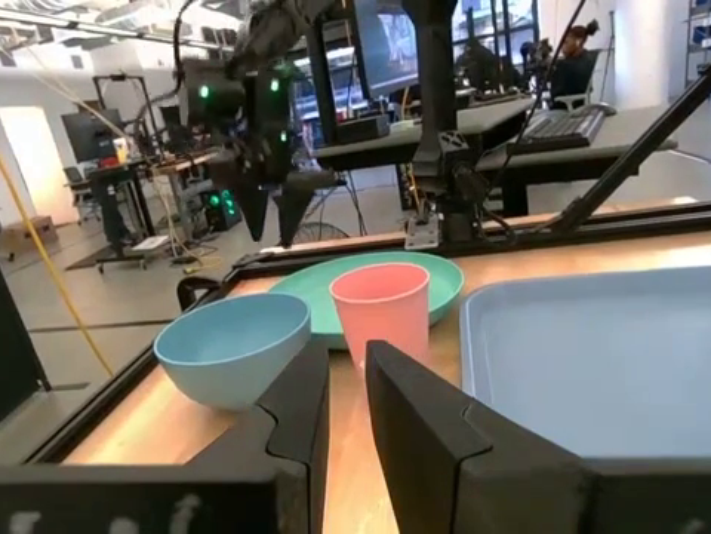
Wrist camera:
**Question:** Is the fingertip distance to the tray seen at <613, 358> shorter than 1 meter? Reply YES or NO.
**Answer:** YES.

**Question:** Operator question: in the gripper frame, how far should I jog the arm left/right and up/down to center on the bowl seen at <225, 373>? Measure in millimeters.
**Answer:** Left 71 millimeters and down 162 millimeters.

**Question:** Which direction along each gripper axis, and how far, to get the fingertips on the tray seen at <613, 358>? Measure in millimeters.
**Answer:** Right 268 millimeters, down 159 millimeters and forward 272 millimeters.

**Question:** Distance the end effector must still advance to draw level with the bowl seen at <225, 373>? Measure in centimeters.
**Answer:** Around 25.3 centimeters.

